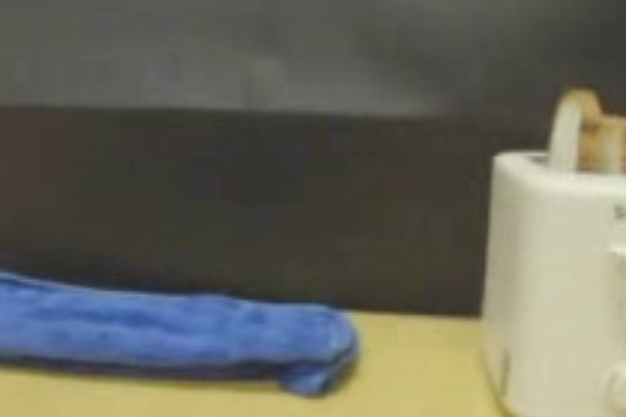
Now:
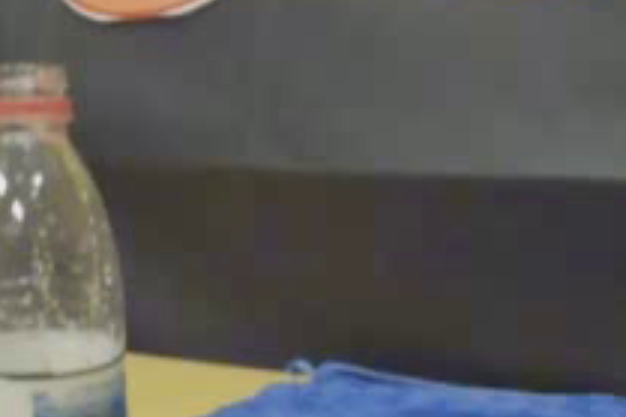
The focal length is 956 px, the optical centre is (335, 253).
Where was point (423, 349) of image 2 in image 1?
[66, 261]
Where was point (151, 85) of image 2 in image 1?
out of view
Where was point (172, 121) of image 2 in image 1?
out of view
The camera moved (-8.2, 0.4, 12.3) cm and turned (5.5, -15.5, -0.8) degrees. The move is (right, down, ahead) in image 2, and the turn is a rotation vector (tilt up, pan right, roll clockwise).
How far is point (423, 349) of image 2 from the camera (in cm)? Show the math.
In image 1: (66, 261)
Lens distortion: too large to triangulate
Estimated depth ≈ 75.6 cm
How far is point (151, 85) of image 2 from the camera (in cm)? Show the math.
In image 1: out of view, so can't triangulate
Estimated depth ≈ 88.3 cm
